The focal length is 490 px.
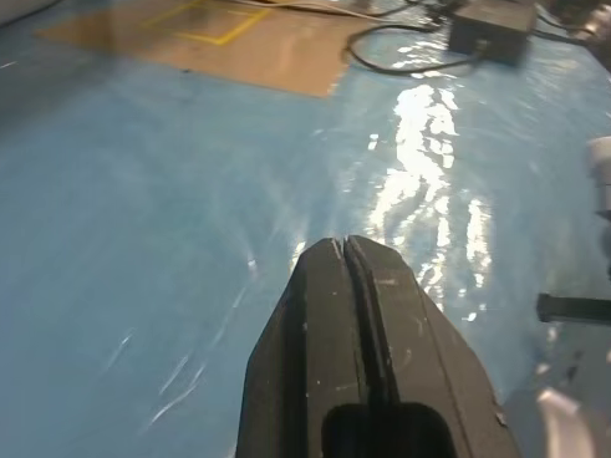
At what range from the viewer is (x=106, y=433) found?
19.0 centimetres

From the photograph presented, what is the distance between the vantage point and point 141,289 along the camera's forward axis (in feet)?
0.830

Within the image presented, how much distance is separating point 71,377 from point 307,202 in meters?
0.176

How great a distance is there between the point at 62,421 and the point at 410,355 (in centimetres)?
17.8

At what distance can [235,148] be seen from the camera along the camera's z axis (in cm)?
37.8

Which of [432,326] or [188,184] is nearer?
[432,326]

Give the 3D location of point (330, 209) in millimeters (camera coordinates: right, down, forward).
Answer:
(16, -13, 321)

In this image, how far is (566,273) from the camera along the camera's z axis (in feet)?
0.941

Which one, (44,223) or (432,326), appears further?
(44,223)

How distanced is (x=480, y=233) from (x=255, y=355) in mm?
268

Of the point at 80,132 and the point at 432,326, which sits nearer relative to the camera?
the point at 432,326

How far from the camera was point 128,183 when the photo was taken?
330mm

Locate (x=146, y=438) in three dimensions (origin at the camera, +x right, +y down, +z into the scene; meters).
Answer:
(-0.062, 0.082, 0.190)

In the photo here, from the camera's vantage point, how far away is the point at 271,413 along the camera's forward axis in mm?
63

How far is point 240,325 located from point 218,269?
0.042 metres

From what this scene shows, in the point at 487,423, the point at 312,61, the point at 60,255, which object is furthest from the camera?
the point at 312,61

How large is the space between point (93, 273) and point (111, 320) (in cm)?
3.7

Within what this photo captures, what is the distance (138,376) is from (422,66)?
1.555 feet

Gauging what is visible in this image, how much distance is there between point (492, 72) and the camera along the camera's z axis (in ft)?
1.843

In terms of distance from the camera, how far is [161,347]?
0.738 feet

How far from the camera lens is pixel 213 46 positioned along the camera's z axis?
0.561 meters

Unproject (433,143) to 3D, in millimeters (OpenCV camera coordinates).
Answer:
(106, -71, 406)

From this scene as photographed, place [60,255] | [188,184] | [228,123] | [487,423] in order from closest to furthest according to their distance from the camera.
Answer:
[487,423]
[60,255]
[188,184]
[228,123]
